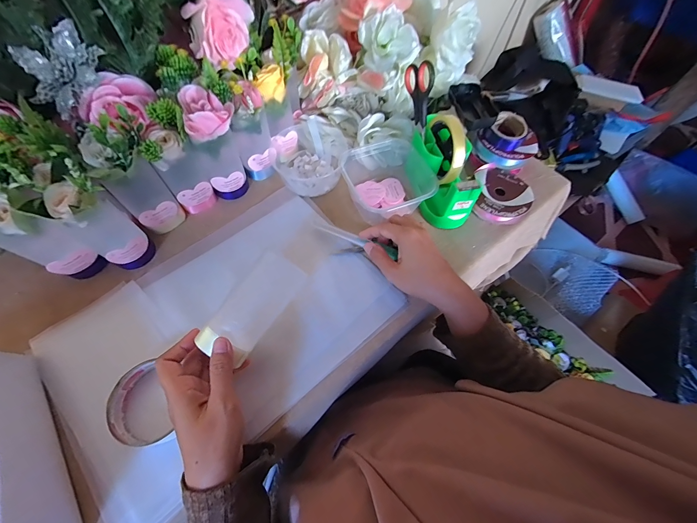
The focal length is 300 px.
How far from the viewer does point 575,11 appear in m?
1.052

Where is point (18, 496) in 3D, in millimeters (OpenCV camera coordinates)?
(-257, 183, 232)

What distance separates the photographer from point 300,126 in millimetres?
482

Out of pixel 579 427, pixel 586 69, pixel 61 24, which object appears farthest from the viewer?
pixel 586 69

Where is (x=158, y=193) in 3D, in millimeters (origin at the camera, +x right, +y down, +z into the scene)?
(-244, -88, 383)

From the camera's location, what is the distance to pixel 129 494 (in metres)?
0.284

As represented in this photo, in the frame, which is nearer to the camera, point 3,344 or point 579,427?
point 579,427

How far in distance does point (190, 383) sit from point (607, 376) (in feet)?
3.020

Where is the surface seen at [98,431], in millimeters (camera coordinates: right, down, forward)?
(-246, 167, 294)

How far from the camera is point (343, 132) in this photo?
0.485 m

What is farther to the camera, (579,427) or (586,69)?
(586,69)

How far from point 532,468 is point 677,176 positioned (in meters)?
1.444

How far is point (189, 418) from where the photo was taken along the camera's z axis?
24.7 centimetres

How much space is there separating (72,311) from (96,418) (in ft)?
0.496

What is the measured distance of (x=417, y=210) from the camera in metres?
0.453

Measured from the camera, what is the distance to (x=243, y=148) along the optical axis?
435mm

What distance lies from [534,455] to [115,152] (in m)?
0.461

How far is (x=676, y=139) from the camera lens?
4.977 feet

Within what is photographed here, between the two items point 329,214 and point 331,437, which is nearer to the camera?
point 331,437

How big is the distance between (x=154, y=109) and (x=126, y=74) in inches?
3.01

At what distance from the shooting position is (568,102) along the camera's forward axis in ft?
2.472

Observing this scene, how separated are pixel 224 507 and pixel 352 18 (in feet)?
1.906

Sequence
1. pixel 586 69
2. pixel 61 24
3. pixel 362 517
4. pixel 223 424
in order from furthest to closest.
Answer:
pixel 586 69, pixel 61 24, pixel 223 424, pixel 362 517
